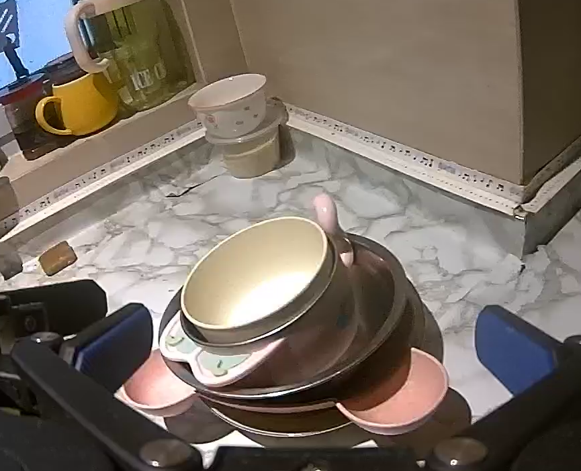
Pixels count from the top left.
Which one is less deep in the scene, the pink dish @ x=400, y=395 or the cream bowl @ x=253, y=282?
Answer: The pink dish is closer.
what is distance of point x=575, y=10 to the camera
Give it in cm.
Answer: I'd say 38.3 centimeters.
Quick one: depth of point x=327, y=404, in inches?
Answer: The camera is 12.4 inches from point x=327, y=404.
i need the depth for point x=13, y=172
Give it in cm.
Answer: About 64.3 centimeters.
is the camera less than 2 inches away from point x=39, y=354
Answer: no
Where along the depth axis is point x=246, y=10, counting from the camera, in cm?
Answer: 67.1 centimeters.
